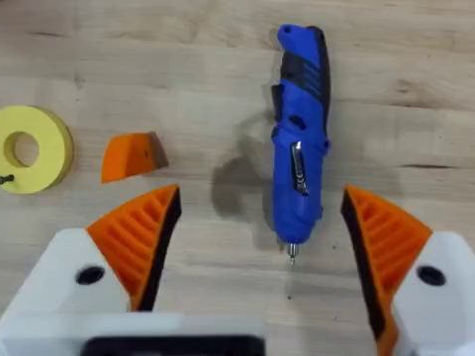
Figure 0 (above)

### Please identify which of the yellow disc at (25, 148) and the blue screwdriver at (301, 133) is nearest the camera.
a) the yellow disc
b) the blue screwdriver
b

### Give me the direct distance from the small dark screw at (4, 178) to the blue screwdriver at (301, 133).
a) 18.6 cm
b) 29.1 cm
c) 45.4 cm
b

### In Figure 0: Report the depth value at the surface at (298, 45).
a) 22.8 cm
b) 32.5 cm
b

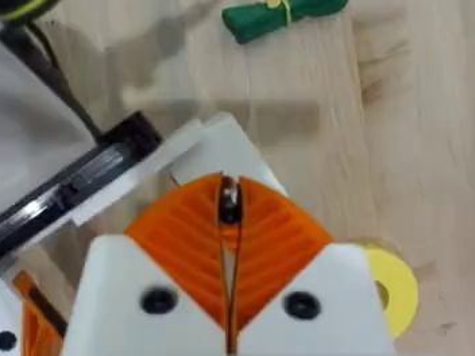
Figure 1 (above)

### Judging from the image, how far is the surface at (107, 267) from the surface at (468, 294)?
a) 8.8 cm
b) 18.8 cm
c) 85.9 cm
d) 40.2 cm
d

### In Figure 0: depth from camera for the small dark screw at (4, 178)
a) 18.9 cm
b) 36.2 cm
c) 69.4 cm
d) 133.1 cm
b

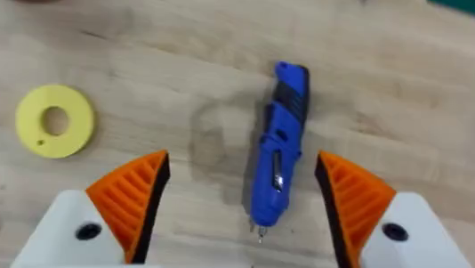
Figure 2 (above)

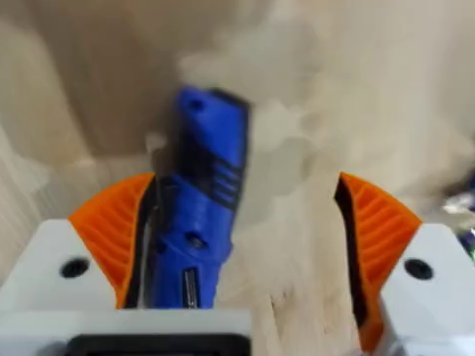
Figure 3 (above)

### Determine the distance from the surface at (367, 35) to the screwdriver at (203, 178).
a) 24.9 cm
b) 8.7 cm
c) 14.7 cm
c

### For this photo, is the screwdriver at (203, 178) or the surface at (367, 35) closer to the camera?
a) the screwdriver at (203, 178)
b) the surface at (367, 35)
a

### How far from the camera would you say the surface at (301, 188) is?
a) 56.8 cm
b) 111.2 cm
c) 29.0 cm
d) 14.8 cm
c

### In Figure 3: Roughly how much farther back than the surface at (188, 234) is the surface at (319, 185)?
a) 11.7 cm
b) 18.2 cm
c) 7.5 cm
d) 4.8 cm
c

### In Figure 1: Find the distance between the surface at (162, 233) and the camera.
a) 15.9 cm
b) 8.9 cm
a

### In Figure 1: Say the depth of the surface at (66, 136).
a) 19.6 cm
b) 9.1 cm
a

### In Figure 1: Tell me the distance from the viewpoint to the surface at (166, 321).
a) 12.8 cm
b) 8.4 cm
a

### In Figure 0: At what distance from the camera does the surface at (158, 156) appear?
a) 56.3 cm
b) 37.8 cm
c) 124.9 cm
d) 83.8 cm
b

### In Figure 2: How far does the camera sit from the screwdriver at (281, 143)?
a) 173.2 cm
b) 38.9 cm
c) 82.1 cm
b

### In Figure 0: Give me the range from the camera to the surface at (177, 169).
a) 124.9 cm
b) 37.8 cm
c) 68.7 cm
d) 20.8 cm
b

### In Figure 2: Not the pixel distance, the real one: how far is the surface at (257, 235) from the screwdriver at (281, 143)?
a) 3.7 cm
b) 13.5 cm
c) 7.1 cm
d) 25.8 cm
b

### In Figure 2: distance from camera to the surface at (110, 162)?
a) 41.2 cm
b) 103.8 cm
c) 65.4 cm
a

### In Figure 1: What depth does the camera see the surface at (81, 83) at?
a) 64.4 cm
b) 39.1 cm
b

